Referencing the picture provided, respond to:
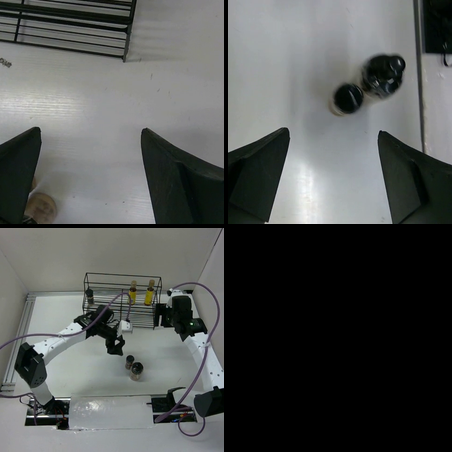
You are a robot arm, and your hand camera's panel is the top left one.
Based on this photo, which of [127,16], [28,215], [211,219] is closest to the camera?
[211,219]

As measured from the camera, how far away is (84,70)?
39.7cm

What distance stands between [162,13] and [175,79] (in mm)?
126

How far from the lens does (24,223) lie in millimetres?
296

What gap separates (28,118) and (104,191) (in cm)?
19.7

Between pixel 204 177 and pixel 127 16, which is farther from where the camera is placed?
pixel 127 16

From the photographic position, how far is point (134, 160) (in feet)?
1.30

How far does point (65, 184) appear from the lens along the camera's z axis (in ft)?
1.30

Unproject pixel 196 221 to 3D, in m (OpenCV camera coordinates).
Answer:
(0.027, 0.035, 0.070)

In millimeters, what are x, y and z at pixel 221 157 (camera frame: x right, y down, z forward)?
(195, 82, 394)

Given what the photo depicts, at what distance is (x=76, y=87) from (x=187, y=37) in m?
0.23

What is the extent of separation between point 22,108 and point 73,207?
211 millimetres

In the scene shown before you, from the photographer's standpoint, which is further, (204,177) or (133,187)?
(133,187)

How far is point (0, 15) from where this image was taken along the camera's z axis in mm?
393

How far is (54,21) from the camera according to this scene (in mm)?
393

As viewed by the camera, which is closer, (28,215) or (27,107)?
(28,215)

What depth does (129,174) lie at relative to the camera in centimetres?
39.6

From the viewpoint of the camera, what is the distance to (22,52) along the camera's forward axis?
399mm

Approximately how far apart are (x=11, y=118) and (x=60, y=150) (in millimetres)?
115

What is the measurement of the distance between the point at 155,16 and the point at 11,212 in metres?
0.40

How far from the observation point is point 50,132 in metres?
0.40

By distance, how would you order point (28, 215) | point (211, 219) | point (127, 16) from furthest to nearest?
1. point (127, 16)
2. point (28, 215)
3. point (211, 219)

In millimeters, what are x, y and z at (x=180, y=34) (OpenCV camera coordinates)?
(126, -143, 395)
